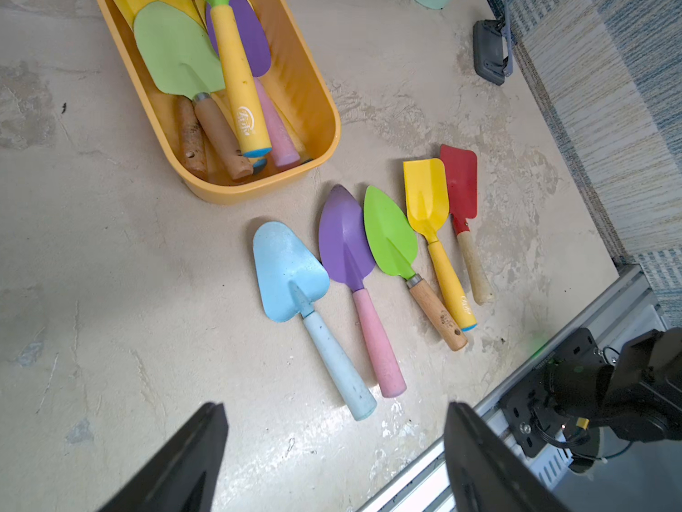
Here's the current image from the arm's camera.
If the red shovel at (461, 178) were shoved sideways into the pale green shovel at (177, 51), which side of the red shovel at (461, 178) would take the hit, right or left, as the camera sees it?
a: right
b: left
b: left
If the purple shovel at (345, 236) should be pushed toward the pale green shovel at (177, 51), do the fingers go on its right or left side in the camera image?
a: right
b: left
a: right
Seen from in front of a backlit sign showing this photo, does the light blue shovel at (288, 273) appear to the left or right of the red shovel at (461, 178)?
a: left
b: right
a: left
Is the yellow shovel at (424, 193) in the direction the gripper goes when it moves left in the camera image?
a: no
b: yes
a: no
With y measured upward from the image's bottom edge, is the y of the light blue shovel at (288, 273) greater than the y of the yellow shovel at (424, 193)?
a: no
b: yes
a: no
